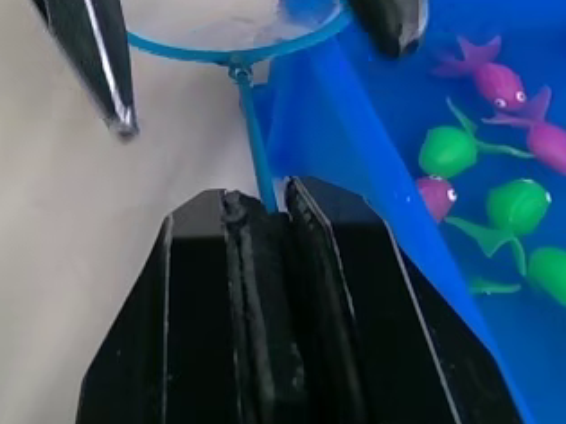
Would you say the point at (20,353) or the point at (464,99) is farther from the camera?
the point at (464,99)
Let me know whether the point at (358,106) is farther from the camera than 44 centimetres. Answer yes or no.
no
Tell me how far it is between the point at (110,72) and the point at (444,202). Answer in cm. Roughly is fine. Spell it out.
fifteen centimetres
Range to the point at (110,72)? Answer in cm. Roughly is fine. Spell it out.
eleven centimetres
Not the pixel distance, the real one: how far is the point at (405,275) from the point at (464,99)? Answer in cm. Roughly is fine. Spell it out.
twenty-one centimetres
